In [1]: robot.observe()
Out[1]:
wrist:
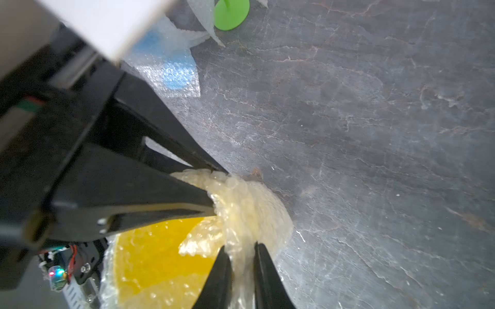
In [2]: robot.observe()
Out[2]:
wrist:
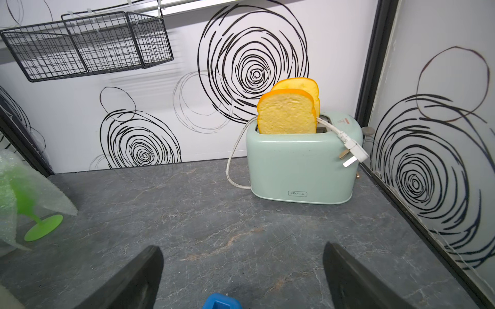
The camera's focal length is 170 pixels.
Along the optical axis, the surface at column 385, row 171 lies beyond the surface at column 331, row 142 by sixteen centimetres.
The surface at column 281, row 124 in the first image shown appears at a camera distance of twenty-six centimetres.
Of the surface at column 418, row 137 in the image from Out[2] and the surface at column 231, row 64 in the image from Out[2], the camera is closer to the surface at column 418, row 137 in the image from Out[2].
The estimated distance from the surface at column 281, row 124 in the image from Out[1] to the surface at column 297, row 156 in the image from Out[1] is five centimetres.
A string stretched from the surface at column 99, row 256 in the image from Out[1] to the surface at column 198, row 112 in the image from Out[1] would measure thirty centimetres.
